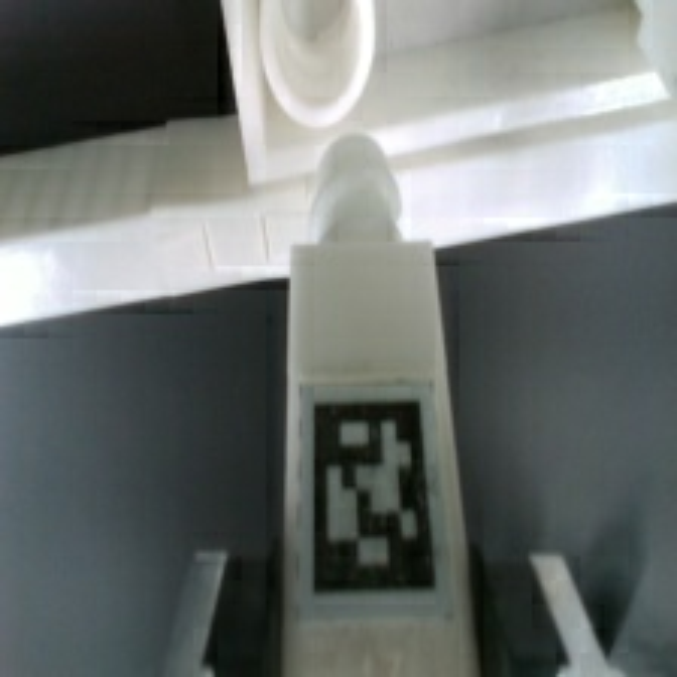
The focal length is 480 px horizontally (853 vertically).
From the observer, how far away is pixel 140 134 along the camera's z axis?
17.4cm

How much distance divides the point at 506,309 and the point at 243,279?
0.425 ft

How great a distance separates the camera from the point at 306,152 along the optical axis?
0.502 feet

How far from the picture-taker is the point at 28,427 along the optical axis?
23.3 cm

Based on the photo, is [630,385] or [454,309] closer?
[454,309]

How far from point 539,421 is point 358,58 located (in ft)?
0.589

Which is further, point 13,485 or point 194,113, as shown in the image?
point 13,485

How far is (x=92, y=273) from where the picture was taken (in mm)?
162

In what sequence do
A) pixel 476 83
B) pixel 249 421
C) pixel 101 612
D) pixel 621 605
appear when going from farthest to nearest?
1. pixel 621 605
2. pixel 101 612
3. pixel 249 421
4. pixel 476 83

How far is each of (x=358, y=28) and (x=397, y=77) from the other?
0.086ft

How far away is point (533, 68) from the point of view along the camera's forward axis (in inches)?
6.37

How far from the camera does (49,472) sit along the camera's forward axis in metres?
0.248

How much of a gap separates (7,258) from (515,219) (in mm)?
173

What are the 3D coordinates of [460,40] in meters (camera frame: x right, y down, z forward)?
(0.042, -0.059, 0.172)

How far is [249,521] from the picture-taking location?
0.281 m

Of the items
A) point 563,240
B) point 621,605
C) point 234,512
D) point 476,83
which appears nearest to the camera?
point 476,83

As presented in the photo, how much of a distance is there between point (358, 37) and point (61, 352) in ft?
0.522

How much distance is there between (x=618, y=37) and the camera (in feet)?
0.542

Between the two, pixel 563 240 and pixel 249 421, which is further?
pixel 249 421

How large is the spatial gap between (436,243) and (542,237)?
6.8cm

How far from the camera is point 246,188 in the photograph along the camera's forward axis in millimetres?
159

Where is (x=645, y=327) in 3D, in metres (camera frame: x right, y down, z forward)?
(0.155, -0.002, 0.246)

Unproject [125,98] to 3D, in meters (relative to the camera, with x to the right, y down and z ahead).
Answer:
(-0.077, -0.047, 0.169)
